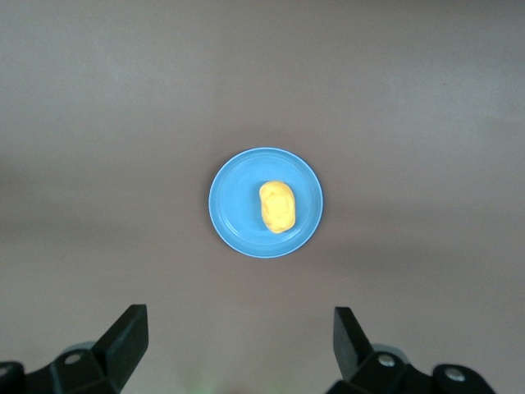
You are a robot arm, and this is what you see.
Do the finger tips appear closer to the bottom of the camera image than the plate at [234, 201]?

Yes.

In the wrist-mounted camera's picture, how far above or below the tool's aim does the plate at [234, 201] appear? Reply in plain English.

Jog 0.7 centimetres up.

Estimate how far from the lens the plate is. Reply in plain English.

Around 57.0 centimetres.

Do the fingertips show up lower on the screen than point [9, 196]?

Yes.

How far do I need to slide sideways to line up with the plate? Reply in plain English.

It's 4.0 centimetres to the left.

